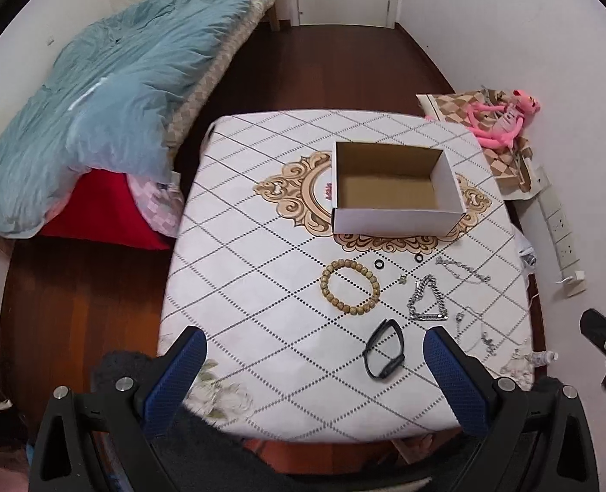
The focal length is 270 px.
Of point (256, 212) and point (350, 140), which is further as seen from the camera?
point (350, 140)

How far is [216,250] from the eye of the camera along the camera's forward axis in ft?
1.243

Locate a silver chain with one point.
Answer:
(426,301)

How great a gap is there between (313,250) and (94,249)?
1.115 m

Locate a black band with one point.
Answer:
[385, 355]

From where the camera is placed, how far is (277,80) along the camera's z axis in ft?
4.327

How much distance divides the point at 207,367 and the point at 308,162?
1.168 feet

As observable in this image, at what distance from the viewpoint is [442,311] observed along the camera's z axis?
1.034ft

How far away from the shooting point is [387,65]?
1.362m

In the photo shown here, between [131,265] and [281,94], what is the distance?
1.103 metres

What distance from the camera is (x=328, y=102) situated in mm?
1189

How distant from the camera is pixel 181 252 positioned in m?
0.381

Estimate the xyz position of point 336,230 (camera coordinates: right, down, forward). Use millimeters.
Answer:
(45, -21, 359)

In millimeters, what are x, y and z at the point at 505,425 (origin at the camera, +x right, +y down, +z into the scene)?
(53, 47, 42)

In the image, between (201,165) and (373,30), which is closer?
(201,165)

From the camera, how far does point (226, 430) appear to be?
0.887ft

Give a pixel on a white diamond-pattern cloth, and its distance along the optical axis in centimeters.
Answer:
(247,260), 36.9 centimeters

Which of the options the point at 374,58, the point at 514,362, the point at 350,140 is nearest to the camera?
the point at 514,362

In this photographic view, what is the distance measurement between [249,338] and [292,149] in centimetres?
32.5

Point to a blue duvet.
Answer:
(96, 101)

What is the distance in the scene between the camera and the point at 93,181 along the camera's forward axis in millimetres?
464

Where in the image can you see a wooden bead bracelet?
(350, 287)

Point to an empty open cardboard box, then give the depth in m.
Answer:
[391,187], 0.401 m
